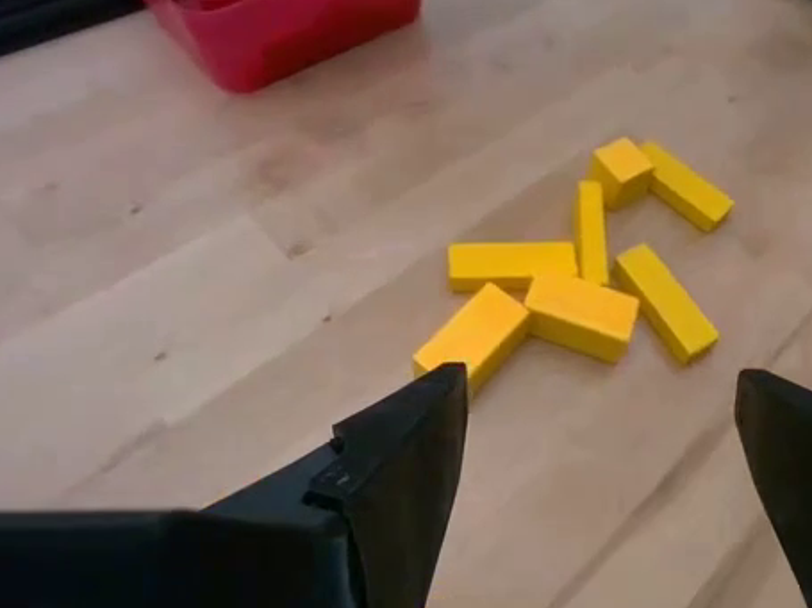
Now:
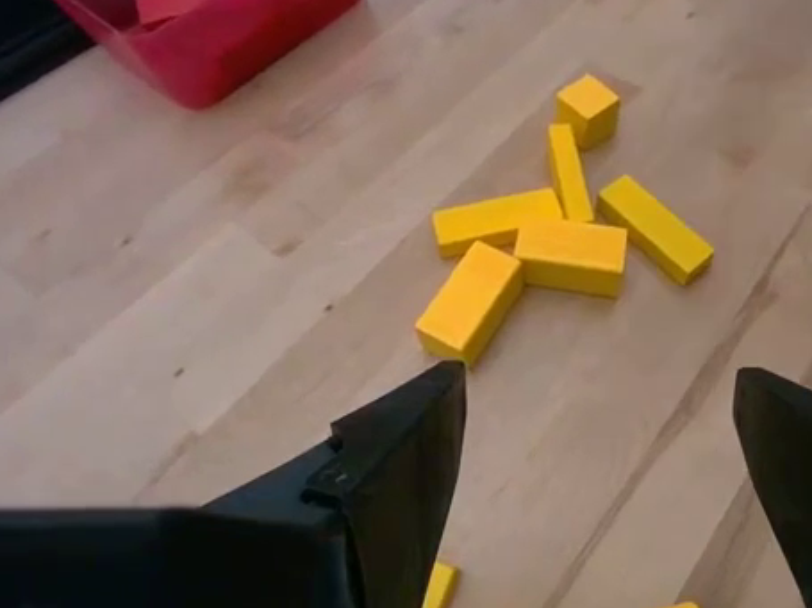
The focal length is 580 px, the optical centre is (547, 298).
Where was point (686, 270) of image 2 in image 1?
[688, 350]
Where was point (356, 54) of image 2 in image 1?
[402, 71]
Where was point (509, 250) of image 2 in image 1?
[520, 297]
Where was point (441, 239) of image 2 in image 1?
[453, 273]
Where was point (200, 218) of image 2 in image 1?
[215, 202]
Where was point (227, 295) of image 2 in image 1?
[226, 286]
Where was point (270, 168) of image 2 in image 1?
[295, 166]
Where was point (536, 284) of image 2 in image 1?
[539, 336]
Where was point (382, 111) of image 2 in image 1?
[418, 132]
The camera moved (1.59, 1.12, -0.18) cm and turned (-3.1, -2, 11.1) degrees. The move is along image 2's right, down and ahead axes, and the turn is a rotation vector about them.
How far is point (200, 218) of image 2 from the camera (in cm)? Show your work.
Match in image 1: (215, 202)
Lens distortion: small
Without the rotation = (215, 202) rotated by (3.1, 2, -11.1) degrees = (224, 235)
Disparity in x = 224 − 200 = 24 px
Pixels from centre = 224 − 547 = -323 px
Depth = (focal length × move right − pixels from centre × move ahead) / disparity = (580 × 1.59 − (-323) × (-0.18)) / 24 = (922.2 − 58.14) / 24 = 864.06 / 24 = 36.0 cm
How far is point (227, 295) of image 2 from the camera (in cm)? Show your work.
Match in image 1: (226, 286)
Lens distortion: small
Without the rotation = (226, 286) rotated by (3.1, 2, -11.1) degrees = (253, 314)
Disparity in x = 253 − 227 = 26 px
Pixels from centre = 253 − 547 = -294 px
Depth = (focal length × move right − pixels from centre × move ahead) / disparity = (580 × 1.59 − (-294) × (-0.18)) / 26 = (922.2 − 52.92) / 26 = 869.28 / 26 = 33.4 cm
